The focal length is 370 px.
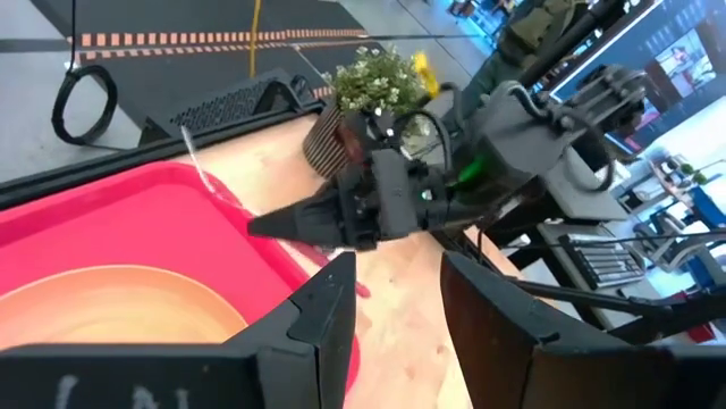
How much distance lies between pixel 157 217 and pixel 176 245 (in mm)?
42

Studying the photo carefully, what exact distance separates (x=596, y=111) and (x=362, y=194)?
287 millimetres

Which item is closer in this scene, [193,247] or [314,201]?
[314,201]

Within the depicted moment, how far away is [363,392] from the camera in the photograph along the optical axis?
458mm

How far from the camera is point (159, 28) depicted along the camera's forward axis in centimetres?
198.3

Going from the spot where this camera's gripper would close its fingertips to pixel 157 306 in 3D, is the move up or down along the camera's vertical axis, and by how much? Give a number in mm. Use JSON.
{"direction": "down", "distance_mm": 77}

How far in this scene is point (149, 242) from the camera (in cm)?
40.6

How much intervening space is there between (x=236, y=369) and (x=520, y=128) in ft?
0.903

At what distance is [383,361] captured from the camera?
50.4 cm

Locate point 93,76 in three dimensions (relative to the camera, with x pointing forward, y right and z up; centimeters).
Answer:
(147.5, -110.7, 53.3)

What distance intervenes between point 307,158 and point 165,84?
58.81 inches

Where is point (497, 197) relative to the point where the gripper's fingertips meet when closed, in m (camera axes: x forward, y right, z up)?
(0.188, 0.096, 0.028)

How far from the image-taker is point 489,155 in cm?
26.8

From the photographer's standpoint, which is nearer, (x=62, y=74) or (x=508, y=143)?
(x=508, y=143)

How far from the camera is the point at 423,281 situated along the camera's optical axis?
66.0 centimetres

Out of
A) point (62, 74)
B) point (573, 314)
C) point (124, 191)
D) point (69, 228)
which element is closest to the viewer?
point (69, 228)

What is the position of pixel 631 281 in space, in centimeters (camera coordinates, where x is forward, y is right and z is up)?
(107.9, 78.7, -21.7)

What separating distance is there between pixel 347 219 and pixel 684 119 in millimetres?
1548

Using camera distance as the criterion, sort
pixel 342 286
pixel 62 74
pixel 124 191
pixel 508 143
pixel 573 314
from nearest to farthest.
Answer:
pixel 342 286 < pixel 508 143 < pixel 124 191 < pixel 573 314 < pixel 62 74

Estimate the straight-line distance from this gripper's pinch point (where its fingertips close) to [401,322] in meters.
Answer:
0.486

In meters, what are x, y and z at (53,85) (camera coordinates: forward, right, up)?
(1.416, -1.218, 0.476)

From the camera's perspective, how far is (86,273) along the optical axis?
0.316 metres

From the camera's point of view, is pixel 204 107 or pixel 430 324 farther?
pixel 204 107

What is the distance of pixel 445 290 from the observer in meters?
0.101

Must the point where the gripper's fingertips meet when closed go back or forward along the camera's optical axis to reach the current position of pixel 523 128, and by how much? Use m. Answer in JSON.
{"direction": "forward", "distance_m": 0.159}

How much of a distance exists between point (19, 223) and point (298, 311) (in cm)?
39.9

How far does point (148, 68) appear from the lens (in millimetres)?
1754
